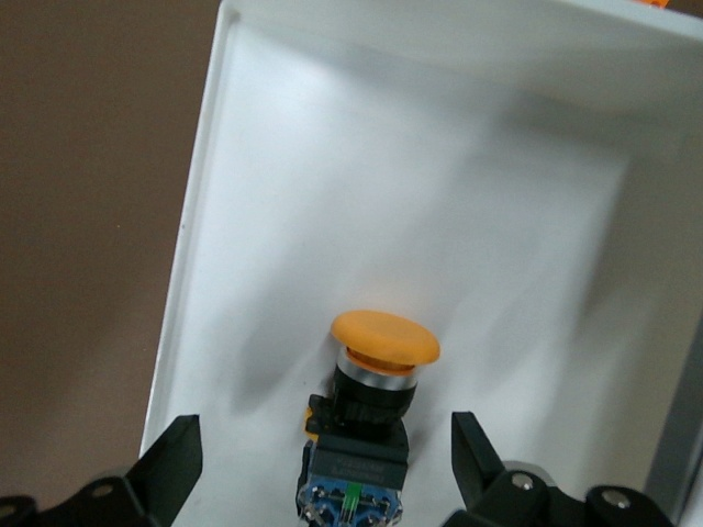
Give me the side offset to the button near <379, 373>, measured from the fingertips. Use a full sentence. Relative to the jaws, the side-to-side position of the button near <379, 373> is 2.0 cm to the right.
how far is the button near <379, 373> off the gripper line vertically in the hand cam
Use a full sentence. Viewed through the wrist-mounted camera, the button near <379, 373> is displaced vertically from the gripper's boresight by 2.3 cm up.
